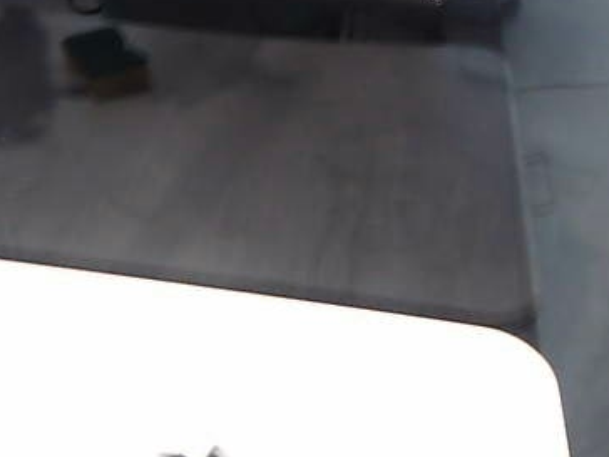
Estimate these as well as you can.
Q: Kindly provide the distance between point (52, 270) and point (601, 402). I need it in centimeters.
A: roughly 46.9 cm
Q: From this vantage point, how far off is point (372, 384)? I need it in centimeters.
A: roughly 55.4 cm
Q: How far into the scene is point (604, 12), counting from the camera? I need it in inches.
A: roughly 17.5 in
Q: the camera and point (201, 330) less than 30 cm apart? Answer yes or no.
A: no
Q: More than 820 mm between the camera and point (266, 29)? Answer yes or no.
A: no
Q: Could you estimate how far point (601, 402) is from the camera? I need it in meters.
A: roughly 0.666 m
